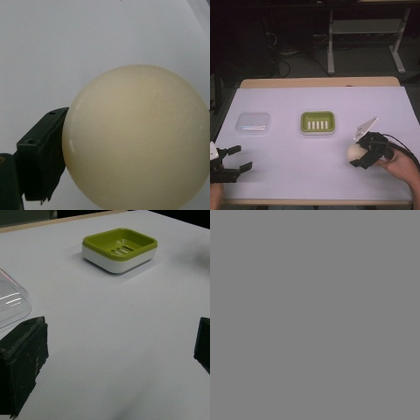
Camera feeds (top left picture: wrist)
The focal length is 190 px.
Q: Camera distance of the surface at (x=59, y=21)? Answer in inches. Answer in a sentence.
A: The camera is 7.4 inches from the surface at (x=59, y=21).
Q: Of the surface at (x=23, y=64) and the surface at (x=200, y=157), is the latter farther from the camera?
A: No
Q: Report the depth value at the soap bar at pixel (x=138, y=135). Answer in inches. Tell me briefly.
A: Roughly 2.8 inches.
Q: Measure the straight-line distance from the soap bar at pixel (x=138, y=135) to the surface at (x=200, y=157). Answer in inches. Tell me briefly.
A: Roughly 1.1 inches.
